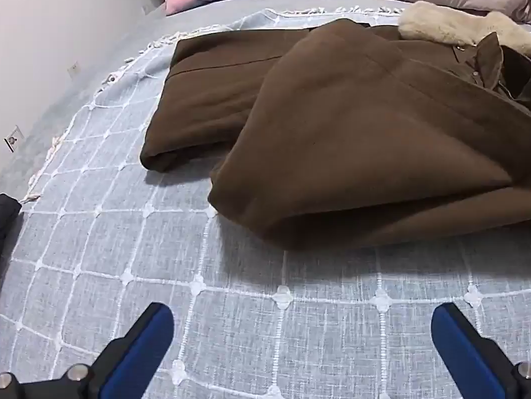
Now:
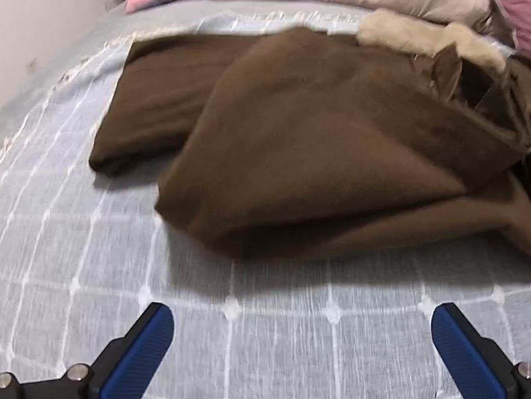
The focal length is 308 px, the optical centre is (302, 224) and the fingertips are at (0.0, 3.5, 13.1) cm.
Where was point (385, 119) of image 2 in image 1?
[430, 110]
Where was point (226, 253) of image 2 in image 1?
[278, 242]
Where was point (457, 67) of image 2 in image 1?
[499, 56]
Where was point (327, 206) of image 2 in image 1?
[376, 196]
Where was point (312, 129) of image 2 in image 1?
[358, 121]
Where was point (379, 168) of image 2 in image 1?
[425, 158]
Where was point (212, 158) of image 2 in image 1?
[263, 151]
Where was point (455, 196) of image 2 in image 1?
[500, 186]
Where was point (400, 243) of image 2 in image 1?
[447, 232]
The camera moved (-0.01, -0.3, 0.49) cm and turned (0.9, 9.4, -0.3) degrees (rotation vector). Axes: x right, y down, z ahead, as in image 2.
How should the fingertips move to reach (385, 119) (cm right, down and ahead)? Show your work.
Same point in image 1: (430, 110)
Lens distortion: too large to triangulate
Depth ≈ 20.4 cm
Right of the camera ≈ 5.9 cm
Down from the camera ≈ -7.4 cm
From the fingertips = (right, down, depth) - fingertips = (5.9, -7.4, 20.4) - (0.0, 3.5, 13.1) = (5.9, -10.9, 7.3) cm
Would the fingertips close on that exact spot? no
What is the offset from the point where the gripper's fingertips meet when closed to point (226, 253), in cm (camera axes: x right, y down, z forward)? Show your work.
Same point in image 1: (278, 242)
Lens distortion: small
With the camera's turn undone = (278, 242) rotated by (-0.9, -9.4, 0.3) degrees = (226, 247)
Disparity in y = 247 - 253 = -6 px, too small to triangulate
Depth ≈ 19.6 cm
Right of the camera = (x - centre x) × depth / focal length = (226 - 302) × 19.6 / 308 = -4.8 cm
Down from the camera = (y - centre y) × depth / focal length = (253 - 224) × 19.6 / 308 = 1.8 cm
From the fingertips = (right, down, depth) - fingertips = (-4.8, 1.8, 19.6) - (0.0, 3.5, 13.1) = (-4.8, -1.7, 6.5) cm
Would the fingertips close on that exact spot? no
